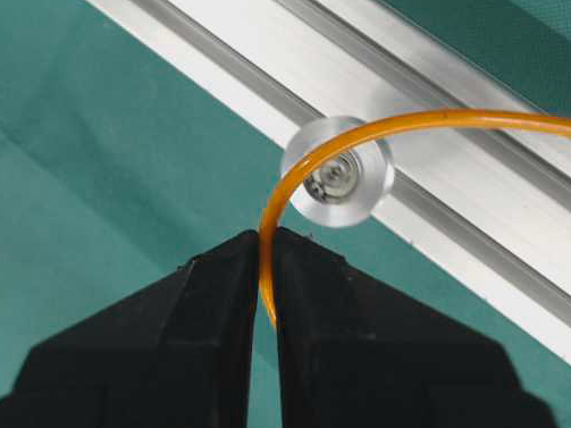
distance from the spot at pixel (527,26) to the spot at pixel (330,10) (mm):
65
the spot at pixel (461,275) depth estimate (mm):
245
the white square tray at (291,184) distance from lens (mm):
Not visible
